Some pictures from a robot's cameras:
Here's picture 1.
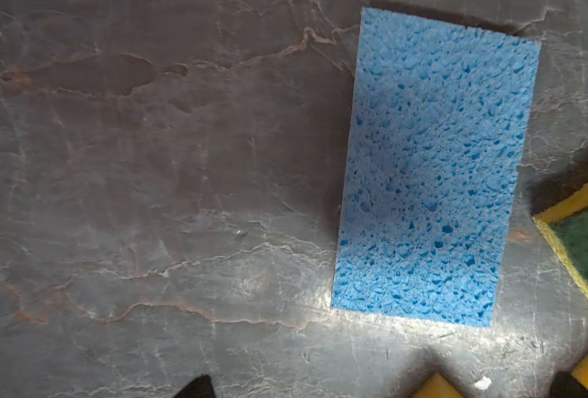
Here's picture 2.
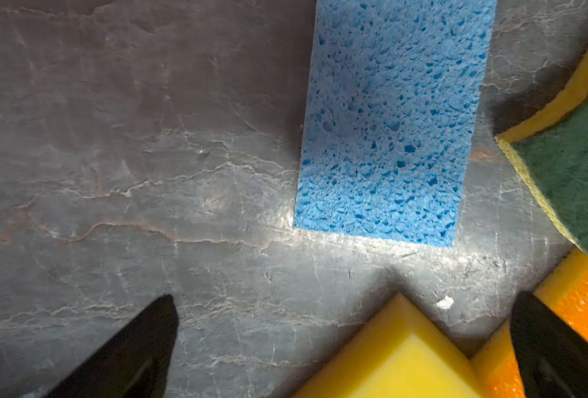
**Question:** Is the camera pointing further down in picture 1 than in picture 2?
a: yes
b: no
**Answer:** b

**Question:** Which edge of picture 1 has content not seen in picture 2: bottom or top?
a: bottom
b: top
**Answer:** b

